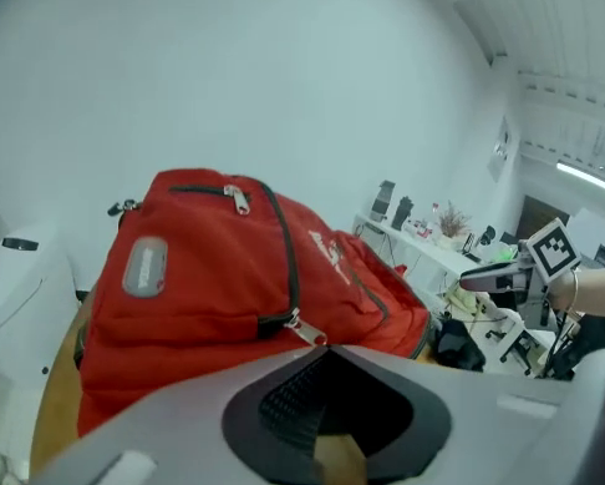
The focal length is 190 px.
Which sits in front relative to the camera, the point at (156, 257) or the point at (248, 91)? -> the point at (156, 257)
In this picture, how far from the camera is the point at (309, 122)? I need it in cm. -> around 83.8cm
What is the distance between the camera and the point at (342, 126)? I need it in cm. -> around 89.8cm
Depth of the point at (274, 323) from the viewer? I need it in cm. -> around 12.7cm
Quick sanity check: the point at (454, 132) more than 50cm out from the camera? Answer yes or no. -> yes
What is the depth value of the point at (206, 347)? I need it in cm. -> around 9.7cm
